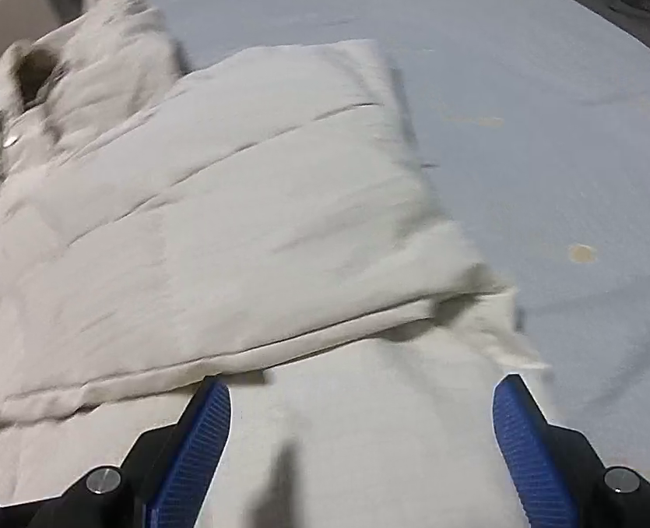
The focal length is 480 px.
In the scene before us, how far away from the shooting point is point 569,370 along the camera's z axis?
6.43 inches

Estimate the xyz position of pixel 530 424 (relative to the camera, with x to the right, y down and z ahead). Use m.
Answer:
(0.042, 0.034, 0.090)

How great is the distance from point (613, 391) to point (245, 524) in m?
0.137

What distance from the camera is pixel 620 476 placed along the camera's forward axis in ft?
0.219

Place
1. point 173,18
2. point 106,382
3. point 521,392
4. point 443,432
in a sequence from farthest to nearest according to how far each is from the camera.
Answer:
point 173,18 → point 106,382 → point 443,432 → point 521,392

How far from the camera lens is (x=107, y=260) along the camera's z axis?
0.240 m

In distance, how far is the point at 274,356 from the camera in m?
0.170

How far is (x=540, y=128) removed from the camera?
25.7cm

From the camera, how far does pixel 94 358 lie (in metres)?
0.202

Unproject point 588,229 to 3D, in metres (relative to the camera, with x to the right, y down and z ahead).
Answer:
(0.124, -0.017, 0.202)

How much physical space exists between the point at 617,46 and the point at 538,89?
0.103m

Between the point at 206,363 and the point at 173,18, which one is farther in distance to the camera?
the point at 173,18

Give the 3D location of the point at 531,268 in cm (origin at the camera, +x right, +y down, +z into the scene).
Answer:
(9.1, 0.2, 19.9)

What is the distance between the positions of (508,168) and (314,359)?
15.6cm

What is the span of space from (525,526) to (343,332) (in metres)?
0.089

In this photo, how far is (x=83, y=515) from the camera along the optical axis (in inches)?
2.54

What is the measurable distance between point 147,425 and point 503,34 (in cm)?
37.5

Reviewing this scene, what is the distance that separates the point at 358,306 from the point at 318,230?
4.6 cm

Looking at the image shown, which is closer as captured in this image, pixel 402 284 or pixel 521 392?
pixel 521 392

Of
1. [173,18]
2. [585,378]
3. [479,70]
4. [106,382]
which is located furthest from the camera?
[173,18]

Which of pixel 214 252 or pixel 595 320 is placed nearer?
pixel 595 320

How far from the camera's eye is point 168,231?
0.233 metres

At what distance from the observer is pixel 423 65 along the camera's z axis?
34.0cm
